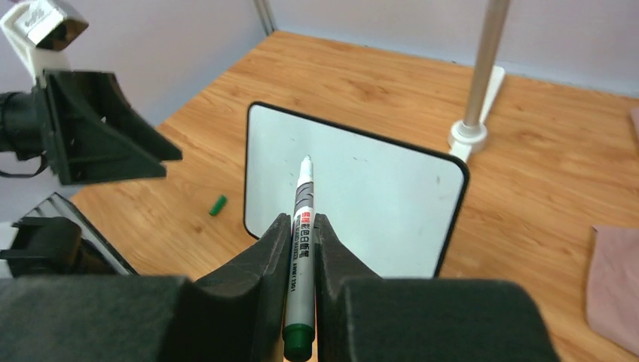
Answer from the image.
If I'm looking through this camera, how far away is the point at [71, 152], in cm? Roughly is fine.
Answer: 28 cm
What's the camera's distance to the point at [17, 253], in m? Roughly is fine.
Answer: 0.42 m
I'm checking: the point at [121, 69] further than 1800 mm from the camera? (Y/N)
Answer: N
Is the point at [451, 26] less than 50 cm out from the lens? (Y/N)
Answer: N
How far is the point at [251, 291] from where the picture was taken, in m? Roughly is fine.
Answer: 0.06 m
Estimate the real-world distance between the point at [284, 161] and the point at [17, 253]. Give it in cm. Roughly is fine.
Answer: 37 cm
